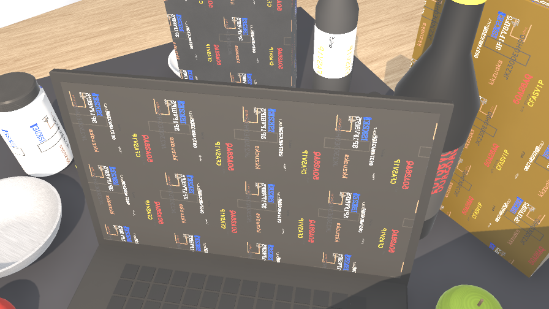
### Distance to the jar at pixel (32, 126) exceeds distance to the spot at pixel (448, 307) by how much (millimetres)?
127 mm

### ok so the spot at pixel (312, 213) and the spot at pixel (42, 205), which one is further away from the camera in this shot
the spot at pixel (42, 205)

### Depth to the spot at pixel (100, 112), please. Use millimetres.
414 mm

### In this image, is the spot at pixel (225, 194) over 250 mm away from the camera?
yes

### the spot at pixel (22, 81) or the spot at pixel (8, 2) nearer to camera
the spot at pixel (22, 81)

